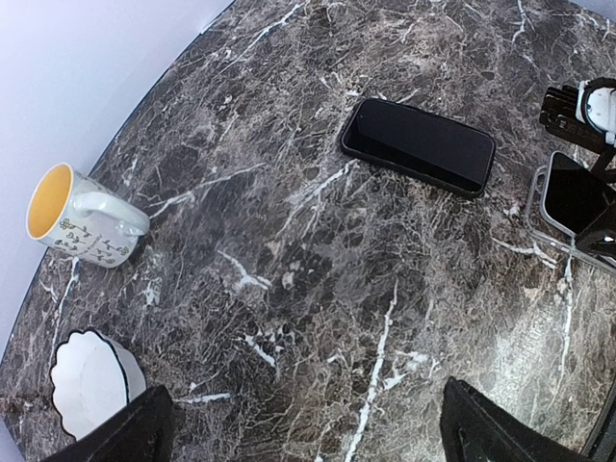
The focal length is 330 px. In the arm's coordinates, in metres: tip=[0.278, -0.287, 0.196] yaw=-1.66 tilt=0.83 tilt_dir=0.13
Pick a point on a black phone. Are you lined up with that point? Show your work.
Black phone: at (418, 143)
Where the gripper would land if lowered straight down: (358, 375)
Error right in the image ≈ 0.076 m
Error up in the image ≈ 0.207 m
Image right, in the arm's axes = (cos(yaw), sin(yaw)) = (cos(-1.66), sin(-1.66)) = (-0.089, -0.996)
Image up, in the arm's axes = (-sin(yaw), cos(yaw)) = (0.996, -0.089)
Move = error right × image right + error up × image up = 0.076 × (-0.089, -0.996) + 0.207 × (0.996, -0.089) = (0.199, -0.094) m
New position = tip + move = (0.278, -0.287) + (0.199, -0.094) = (0.477, -0.381) m
Length of the move = √(0.199² + (-0.094)²) = 0.220 m
Lined up (within 0.02 m)? 0.220 ≥ 0.02, so no
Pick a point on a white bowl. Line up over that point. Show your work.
White bowl: at (97, 375)
Where the gripper would land if lowered straight down: (358, 375)
Error right in the image ≈ -0.293 m
Error up in the image ≈ -0.020 m
Image right, in the arm's axes = (cos(yaw), sin(yaw)) = (cos(-1.66), sin(-1.66)) = (-0.089, -0.996)
Image up, in the arm's axes = (-sin(yaw), cos(yaw)) = (0.996, -0.089)
Move = error right × image right + error up × image up = -0.293 × (-0.089, -0.996) + (-0.020) × (0.996, -0.089) = (0.006, 0.294) m
New position = tip + move = (0.278, -0.287) + (0.006, 0.294) = (0.284, 0.007) m
Length of the move = √(0.006² + 0.294²) = 0.294 m
Lined up before moving (within 0.02 m)? 0.294 ≥ 0.02, so no
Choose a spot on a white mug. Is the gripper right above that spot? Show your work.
White mug: at (75, 217)
Where the gripper would land if lowered straight down: (358, 375)
Error right in the image ≈ -0.245 m
Error up in the image ≈ 0.133 m
Image right, in the arm's axes = (cos(yaw), sin(yaw)) = (cos(-1.66), sin(-1.66)) = (-0.089, -0.996)
Image up, in the arm's axes = (-sin(yaw), cos(yaw)) = (0.996, -0.089)
Move = error right × image right + error up × image up = -0.245 × (-0.089, -0.996) + 0.133 × (0.996, -0.089) = (0.154, 0.232) m
New position = tip + move = (0.278, -0.287) + (0.154, 0.232) = (0.432, -0.055) m
Length of the move = √(0.154² + 0.232²) = 0.278 m
Lined up (within 0.02 m)? 0.278 ≥ 0.02, so no
